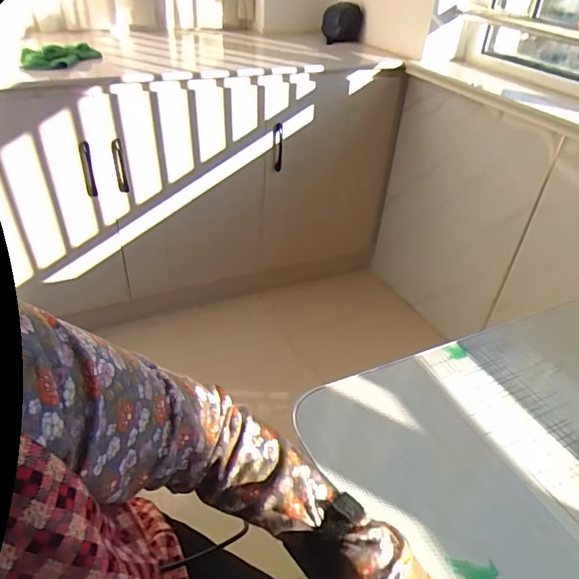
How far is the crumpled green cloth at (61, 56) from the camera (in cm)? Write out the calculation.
Edges: (19, 60), (101, 53)
True size ≈ 17.7 cm
Size in the image = √((101 - 19)² + (60 - 53)²) = 82 px
Focal length ≈ 470 px
Distance = focal length × true size / size in the image = 470 × 17.7 / 82 = 101.5 cm
